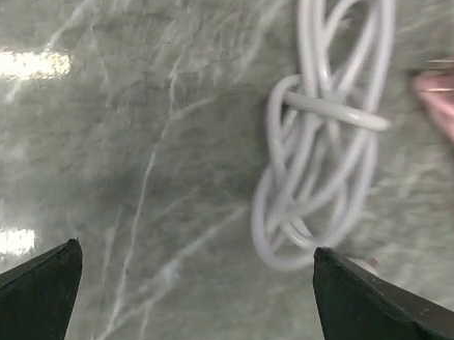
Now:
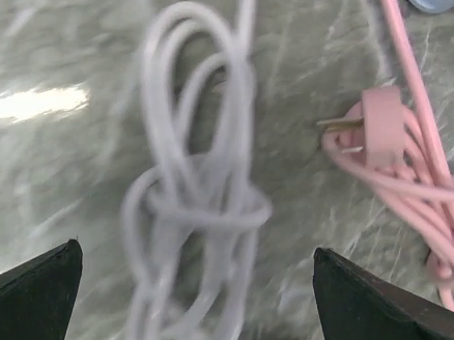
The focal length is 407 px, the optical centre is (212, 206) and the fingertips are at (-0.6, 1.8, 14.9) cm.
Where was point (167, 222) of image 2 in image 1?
[305, 114]
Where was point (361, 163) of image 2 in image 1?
[450, 101]
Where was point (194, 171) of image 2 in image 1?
[332, 77]
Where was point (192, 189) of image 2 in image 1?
[328, 92]
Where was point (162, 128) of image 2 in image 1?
[312, 38]
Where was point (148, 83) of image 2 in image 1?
out of view
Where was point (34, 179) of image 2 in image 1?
[186, 67]
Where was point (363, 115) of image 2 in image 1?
out of view
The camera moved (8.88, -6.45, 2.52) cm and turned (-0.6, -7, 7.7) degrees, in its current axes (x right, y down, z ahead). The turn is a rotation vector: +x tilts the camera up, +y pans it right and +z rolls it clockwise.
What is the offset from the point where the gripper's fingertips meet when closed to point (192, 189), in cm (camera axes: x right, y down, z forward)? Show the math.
Same point in image 1: (328, 92)
Lens distortion: small
Corrected for the turn = (328, 92) rotated by (0.6, 7, -7.7) degrees = (367, 64)
Parallax in x = 367 - 192 = 175 px
Pixels from centre = 367 - 212 = 155 px
Depth = (focal length * move right - pixels from centre * move ahead) / parallax = (407 * 8.88 - 155 * 2.52) / 175 = (3614.16 - 390.6) / 175 = 3223.56 / 175 = 18.4 cm
Right of the camera = (x - centre x) * depth / focal length = (192 - 212) * 18.4 / 407 = -0.9 cm
Down from the camera = (y - centre y) * depth / focal length = (189 - 206) * 18.4 / 407 = -0.8 cm
From the fingertips = (right, down, depth) - fingertips = (-0.9, -0.8, 18.4) - (-0.6, 1.8, 14.9) = (-0.3, -2.6, 3.5) cm
Would the fingertips close on that exact spot? no
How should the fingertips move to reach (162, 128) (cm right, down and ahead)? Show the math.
Same point in image 1: (312, 38)
Lens distortion: small
Corrected for the turn = (312, 38) rotated by (0.6, 7, -7.7) degrees = (342, 11)
Parallax in x = 342 - 162 = 180 px
Pixels from centre = 342 - 212 = 130 px
Depth = (focal length * move right - pixels from centre * move ahead) / parallax = (407 * 8.88 - 130 * 2.52) / 180 = (3614.16 - 327.6) / 180 = 3286.56 / 180 = 18.3 cm
Right of the camera = (x - centre x) * depth / focal length = (162 - 212) * 18.3 / 407 = -2.2 cm
Down from the camera = (y - centre y) * depth / focal length = (128 - 206) * 18.3 / 407 = -3.5 cm
From the fingertips = (right, down, depth) - fingertips = (-2.2, -3.5, 18.3) - (-0.6, 1.8, 14.9) = (-1.6, -5.3, 3.4) cm
Would the fingertips close on that exact spot? no
